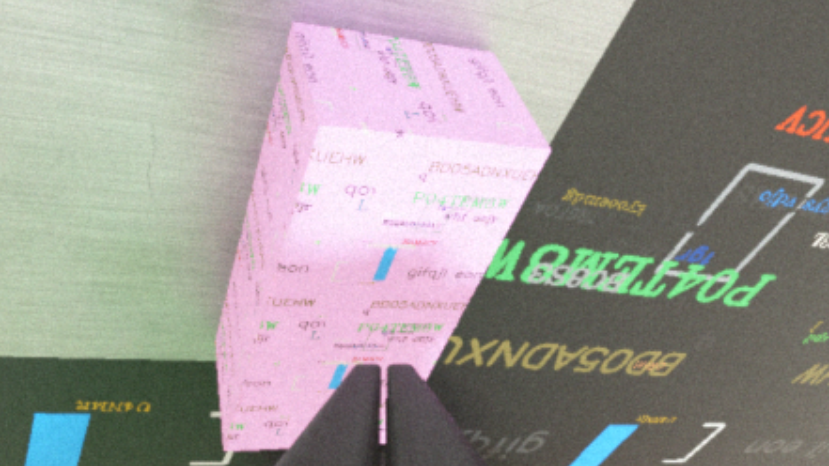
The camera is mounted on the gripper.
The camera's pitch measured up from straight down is 48°.
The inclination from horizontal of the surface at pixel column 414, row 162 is 0°.
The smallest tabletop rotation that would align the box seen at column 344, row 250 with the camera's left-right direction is 71°.
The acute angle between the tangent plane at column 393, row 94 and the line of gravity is 0°.
